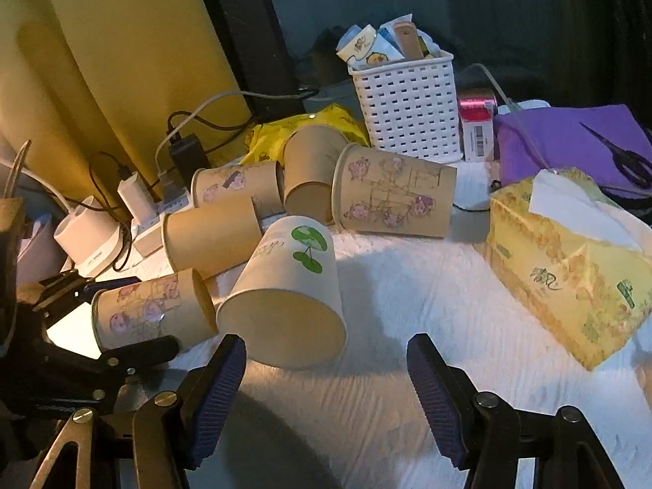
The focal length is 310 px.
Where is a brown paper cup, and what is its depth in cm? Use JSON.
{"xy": [381, 191], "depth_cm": 20.0}
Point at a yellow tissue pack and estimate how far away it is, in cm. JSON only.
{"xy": [555, 274], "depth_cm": 13.1}
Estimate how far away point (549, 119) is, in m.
0.23
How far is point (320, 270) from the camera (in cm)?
16.5
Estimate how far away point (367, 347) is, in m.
0.18
